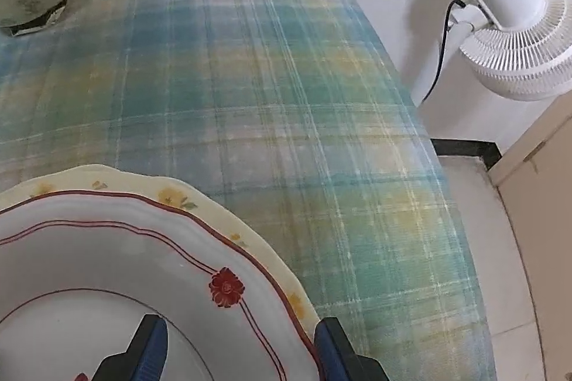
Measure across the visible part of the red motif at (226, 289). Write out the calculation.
Real size ≈ 1.2 cm
Endpoints: (213, 276), (238, 302)
Apparent size = √((238 - 213)² + (302 - 276)²) = 36 px
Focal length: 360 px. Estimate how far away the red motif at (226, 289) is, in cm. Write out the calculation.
Depth = focal length · real size / apparent size = 360 · 1.2 / 36 = 12.0 cm
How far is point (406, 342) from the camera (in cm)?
16.7
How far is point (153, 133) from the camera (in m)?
0.210
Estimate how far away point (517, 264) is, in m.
0.949
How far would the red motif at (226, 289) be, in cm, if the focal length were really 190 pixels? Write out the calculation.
Depth = focal length · real size / apparent size = 190 · 1.2 / 36 = 6.3 cm
